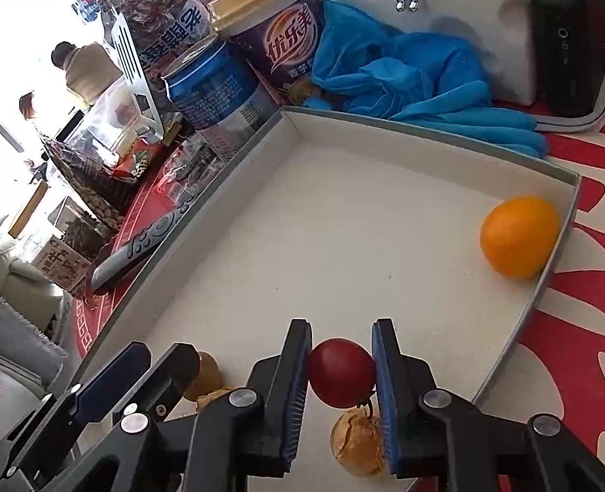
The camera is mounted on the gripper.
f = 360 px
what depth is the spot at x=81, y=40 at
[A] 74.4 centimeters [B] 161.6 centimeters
[B] 161.6 centimeters
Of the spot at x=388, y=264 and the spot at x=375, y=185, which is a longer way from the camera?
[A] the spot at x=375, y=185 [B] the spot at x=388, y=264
[A] the spot at x=375, y=185
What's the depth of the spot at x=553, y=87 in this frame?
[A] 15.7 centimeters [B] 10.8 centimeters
[A] 15.7 centimeters
